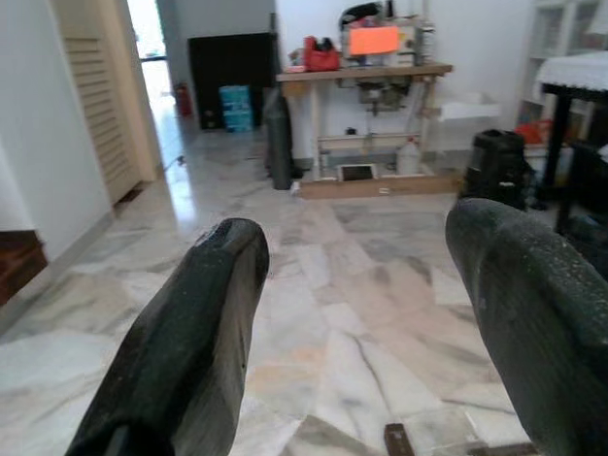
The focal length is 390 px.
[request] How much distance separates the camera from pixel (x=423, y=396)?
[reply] 104.3 cm.
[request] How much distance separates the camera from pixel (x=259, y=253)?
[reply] 9.0 cm.
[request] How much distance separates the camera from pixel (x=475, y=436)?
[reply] 93.9 cm.
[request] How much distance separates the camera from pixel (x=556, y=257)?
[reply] 6.6 cm.
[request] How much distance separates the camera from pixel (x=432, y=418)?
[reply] 98.3 cm.
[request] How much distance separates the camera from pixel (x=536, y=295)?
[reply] 6.4 cm.
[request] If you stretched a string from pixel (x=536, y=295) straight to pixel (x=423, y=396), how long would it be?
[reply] 110.8 cm.
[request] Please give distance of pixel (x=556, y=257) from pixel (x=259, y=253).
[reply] 5.8 cm.
